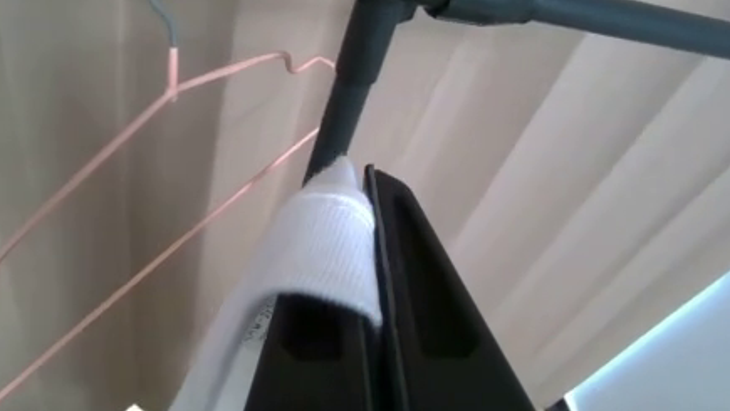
Q1. In this picture, how far from the camera is pixel [12, 317] in cm?
A1. 76.3 centimetres

Q2. What's the z-distance of pixel [365, 20] from the camera in cm?
A2. 25.8 centimetres

Q3. Which of pixel [104, 101] and pixel [141, 269] is at the greater distance from the camera?
A3. Pixel [141, 269]

Q4. How much farther off is pixel [96, 316] than pixel [26, 190] in cm?
A4. 20.6 centimetres

Q5. I want to know how far pixel [146, 66] is from the camera. Give it in cm.
A5. 51.8 centimetres

